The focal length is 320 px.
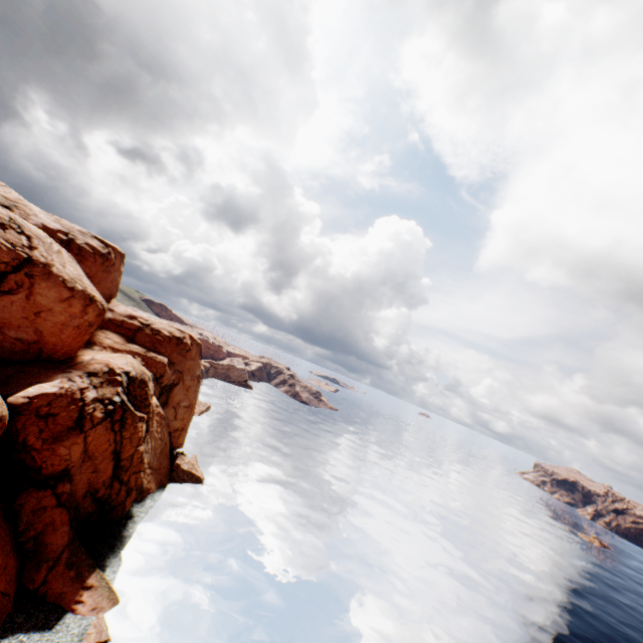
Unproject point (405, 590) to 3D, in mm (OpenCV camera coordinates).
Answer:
(11180, 35815, 42844)

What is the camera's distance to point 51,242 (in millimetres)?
33938

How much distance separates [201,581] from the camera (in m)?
31.8

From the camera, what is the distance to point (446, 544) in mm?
61438

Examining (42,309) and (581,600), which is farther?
(581,600)

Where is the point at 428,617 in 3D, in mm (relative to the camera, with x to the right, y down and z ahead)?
(13104, 36237, 39375)

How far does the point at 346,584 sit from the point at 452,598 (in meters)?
17.7

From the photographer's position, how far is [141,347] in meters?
49.8

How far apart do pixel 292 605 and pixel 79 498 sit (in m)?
23.6

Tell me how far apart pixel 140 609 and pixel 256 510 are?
21954mm

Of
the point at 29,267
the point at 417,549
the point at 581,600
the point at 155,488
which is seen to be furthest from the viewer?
the point at 581,600

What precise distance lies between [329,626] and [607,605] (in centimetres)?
6729

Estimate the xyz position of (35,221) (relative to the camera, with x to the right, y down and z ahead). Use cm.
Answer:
(-3098, -1083, 3484)

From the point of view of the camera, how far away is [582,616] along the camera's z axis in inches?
2144

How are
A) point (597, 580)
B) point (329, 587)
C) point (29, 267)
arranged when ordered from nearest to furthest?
1. point (29, 267)
2. point (329, 587)
3. point (597, 580)

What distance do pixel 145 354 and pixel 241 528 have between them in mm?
28332

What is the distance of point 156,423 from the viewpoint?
146 feet

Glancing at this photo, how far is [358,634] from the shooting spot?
32.8m

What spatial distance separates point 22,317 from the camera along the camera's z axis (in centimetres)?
2995

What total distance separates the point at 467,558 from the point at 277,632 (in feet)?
149

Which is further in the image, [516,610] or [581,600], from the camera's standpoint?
[581,600]

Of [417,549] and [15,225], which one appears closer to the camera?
[15,225]

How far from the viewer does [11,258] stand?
2823cm
